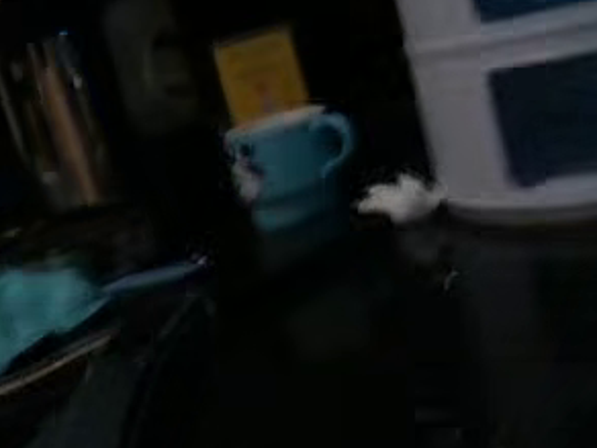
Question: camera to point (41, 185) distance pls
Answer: about 73.4 centimetres

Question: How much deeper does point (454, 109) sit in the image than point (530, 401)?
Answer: about 21.7 centimetres

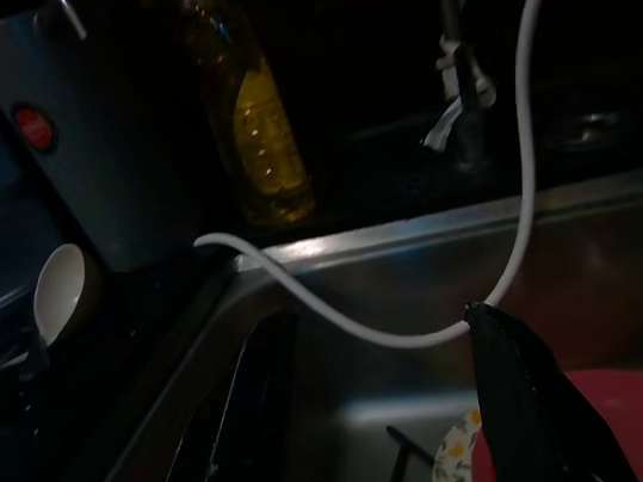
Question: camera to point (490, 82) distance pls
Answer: about 39.1 centimetres

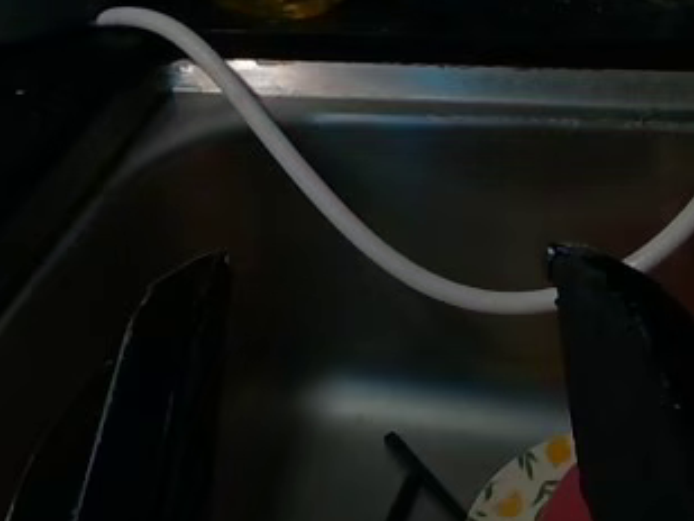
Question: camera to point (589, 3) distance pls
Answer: about 44.3 centimetres

